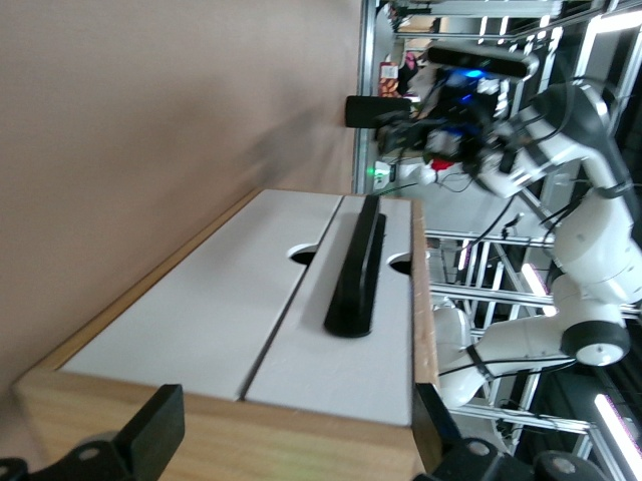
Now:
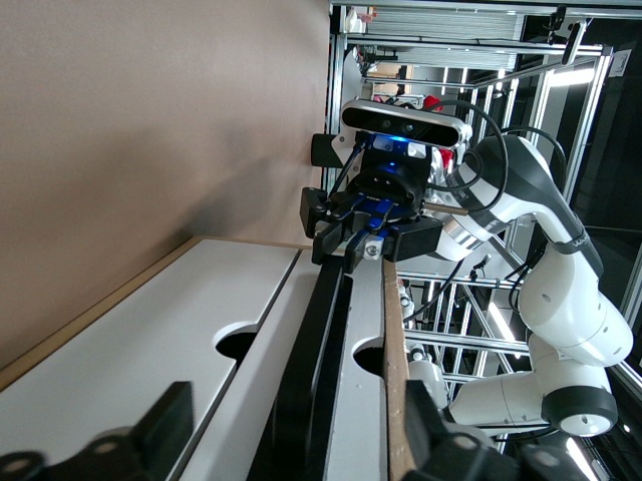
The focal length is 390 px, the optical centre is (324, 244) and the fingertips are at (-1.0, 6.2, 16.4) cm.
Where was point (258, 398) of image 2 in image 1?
[324, 284]
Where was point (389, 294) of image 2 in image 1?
[416, 227]
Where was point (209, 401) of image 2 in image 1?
[292, 284]
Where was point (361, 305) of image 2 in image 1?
[394, 233]
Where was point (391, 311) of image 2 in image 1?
[417, 237]
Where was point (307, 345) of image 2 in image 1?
[357, 248]
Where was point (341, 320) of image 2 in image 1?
[379, 241]
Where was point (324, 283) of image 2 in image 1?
[365, 216]
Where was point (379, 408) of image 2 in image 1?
[407, 291]
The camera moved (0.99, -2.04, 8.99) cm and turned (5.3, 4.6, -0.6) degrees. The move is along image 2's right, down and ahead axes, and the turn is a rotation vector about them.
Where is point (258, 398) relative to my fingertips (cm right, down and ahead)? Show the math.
In image 1: (324, 284)
Lens distortion: small
Without the rotation = (324, 284) rotated by (-5.3, -4.6, 0.6) degrees = (292, 321)
Parallax in y = 321 - 398 = -77 px
Pixels from centre = 321 - 244 = 77 px
Depth = (focal length · move down - pixels from centre · move ahead) / parallax = (390 · (-2.04) - 77 · 8.99) / (-77) = (-795.6 - 692.23) / (-77) = -1487.83 / (-77) = 19.3 cm
Right of the camera = (x - centre x) · depth / focal length = (258 - 324) · 19.3 / 390 = -3.3 cm
Down from the camera = (y - centre y) · depth / focal length = (398 - 244) · 19.3 / 390 = 7.6 cm
Offset = (right, down, depth) - fingertips = (-3.3, 7.6, 19.3) - (-1.0, 6.2, 16.4) = (-2.3, 1.4, 2.9) cm
Would closing now pinch that exact spot? no
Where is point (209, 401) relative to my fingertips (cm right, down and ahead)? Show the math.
In image 1: (292, 284)
Lens distortion: small
Without the rotation = (292, 284) rotated by (-5.3, -4.6, 0.6) degrees = (259, 321)
Parallax in y = 321 - 401 = -80 px
Pixels from centre = 321 - 244 = 77 px
Depth = (focal length · move down - pixels from centre · move ahead) / parallax = (390 · (-2.04) - 77 · 8.99) / (-80) = (-795.6 - 692.23) / (-80) = -1487.83 / (-80) = 18.6 cm
Right of the camera = (x - centre x) · depth / focal length = (209 - 324) · 18.6 / 390 = -5.5 cm
Down from the camera = (y - centre y) · depth / focal length = (401 - 244) · 18.6 / 390 = 7.5 cm
Offset = (right, down, depth) - fingertips = (-5.5, 7.5, 18.6) - (-1.0, 6.2, 16.4) = (-4.5, 1.3, 2.2) cm
Would closing now pinch that exact spot? no
